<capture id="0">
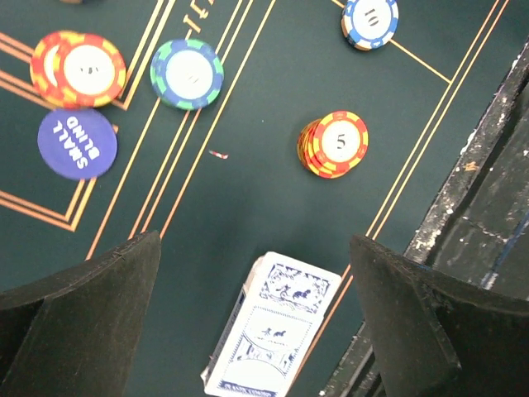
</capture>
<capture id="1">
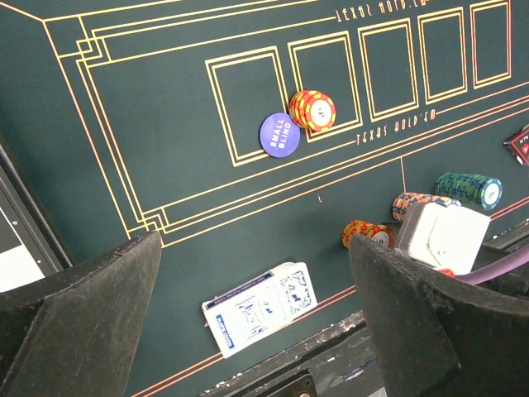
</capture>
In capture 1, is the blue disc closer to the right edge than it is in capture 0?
yes

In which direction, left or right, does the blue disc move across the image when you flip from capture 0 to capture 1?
right

